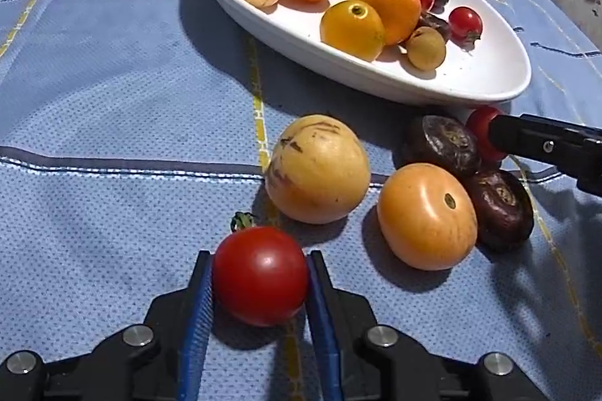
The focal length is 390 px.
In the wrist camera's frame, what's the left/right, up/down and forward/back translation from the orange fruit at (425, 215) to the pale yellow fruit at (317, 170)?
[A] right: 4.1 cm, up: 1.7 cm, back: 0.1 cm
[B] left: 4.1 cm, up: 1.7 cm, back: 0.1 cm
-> B
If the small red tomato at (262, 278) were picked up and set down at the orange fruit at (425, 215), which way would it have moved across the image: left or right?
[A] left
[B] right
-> B
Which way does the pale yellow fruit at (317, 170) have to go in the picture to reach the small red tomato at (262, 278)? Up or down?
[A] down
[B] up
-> A
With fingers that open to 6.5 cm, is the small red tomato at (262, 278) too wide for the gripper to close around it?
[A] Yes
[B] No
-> B
